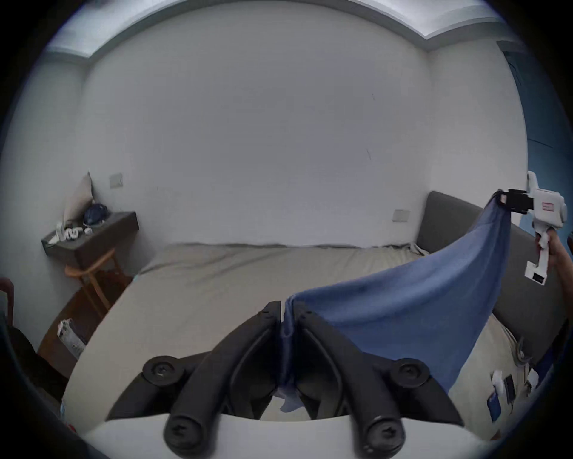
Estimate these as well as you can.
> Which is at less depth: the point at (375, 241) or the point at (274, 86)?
point at (274, 86)
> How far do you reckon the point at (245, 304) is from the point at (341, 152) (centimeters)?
96.1
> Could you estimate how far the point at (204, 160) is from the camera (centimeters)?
87.5
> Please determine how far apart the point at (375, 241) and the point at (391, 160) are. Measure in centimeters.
61.2
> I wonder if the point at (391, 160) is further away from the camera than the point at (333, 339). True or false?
True
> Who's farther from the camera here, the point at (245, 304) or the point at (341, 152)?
point at (341, 152)
